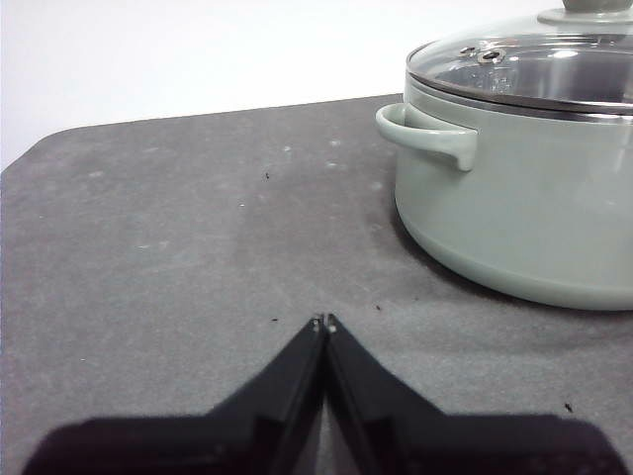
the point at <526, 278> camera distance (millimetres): 278
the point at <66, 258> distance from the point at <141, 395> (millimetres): 193
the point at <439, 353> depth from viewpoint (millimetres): 275
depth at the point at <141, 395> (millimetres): 263
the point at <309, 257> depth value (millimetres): 374
